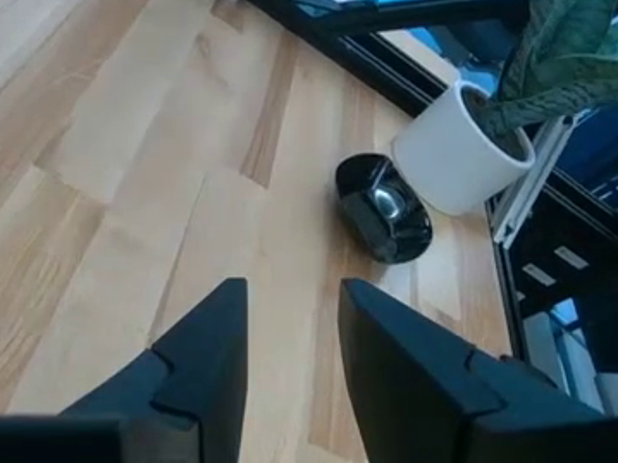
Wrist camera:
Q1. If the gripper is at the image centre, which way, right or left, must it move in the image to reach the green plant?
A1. right

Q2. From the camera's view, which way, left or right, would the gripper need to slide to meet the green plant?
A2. right

